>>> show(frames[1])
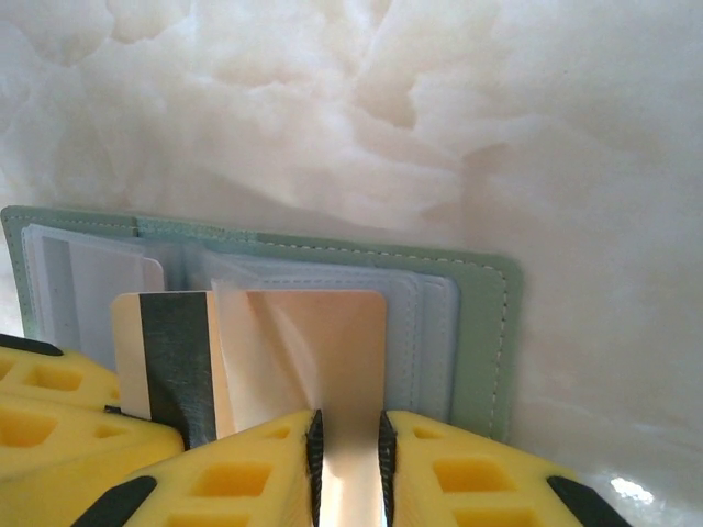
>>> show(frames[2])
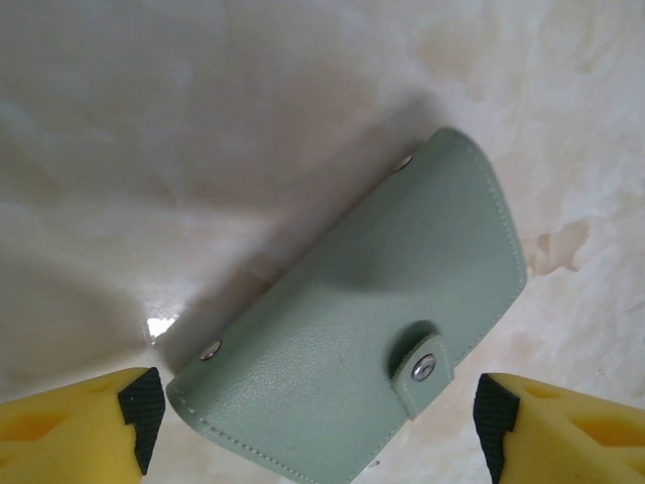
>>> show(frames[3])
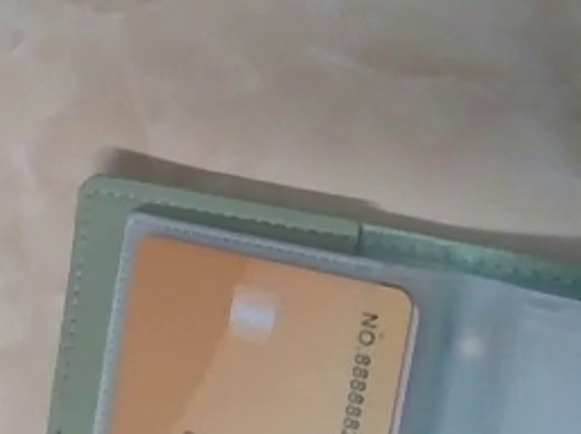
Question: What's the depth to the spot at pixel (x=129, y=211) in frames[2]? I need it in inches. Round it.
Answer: 4

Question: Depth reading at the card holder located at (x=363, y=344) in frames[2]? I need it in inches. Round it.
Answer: 4

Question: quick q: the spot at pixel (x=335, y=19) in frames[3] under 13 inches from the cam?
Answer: yes

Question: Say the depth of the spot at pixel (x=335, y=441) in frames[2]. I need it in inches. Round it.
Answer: 5

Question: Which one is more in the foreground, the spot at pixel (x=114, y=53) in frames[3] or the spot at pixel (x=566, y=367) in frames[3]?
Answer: spot at pixel (x=566, y=367) in frames[3]

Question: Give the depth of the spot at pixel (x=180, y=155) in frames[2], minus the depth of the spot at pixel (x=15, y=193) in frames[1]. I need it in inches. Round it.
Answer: -2

